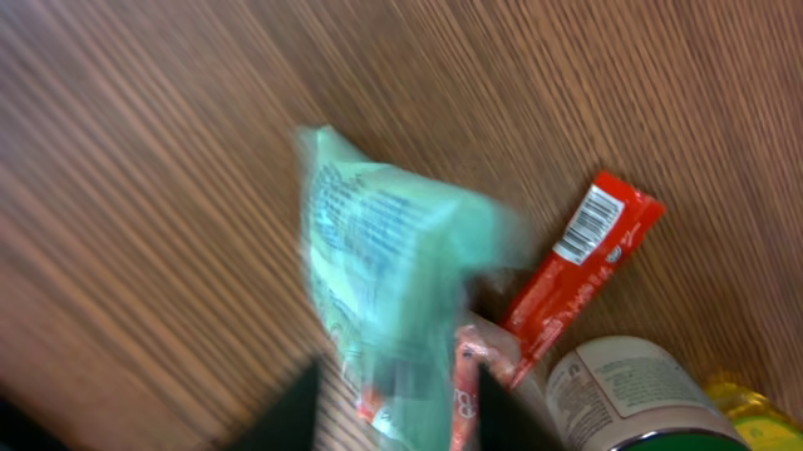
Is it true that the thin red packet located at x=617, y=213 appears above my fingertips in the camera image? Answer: Yes.
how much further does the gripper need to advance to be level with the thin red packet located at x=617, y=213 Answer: Roughly 8.6cm ahead of the tips.
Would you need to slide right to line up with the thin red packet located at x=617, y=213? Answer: yes
